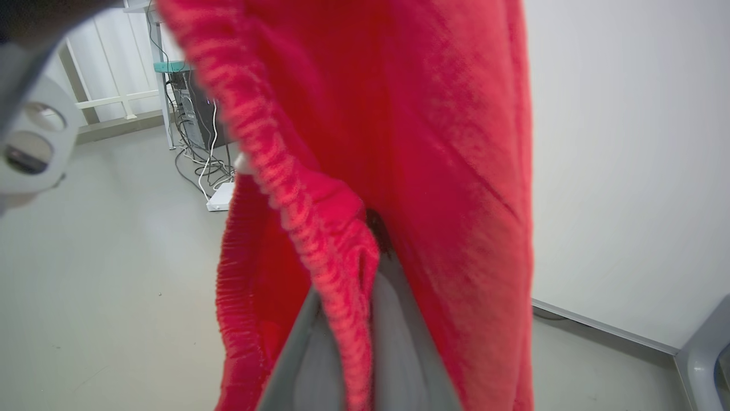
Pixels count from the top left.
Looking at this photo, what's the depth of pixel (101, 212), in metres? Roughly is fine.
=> The camera is 1.12 metres from pixel (101, 212).
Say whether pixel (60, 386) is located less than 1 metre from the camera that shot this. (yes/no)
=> yes
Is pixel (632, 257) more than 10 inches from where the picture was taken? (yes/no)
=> yes
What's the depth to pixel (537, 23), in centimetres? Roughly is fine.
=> 42 centimetres, roughly.
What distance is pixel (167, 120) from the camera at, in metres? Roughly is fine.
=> Looks like 1.71 metres.
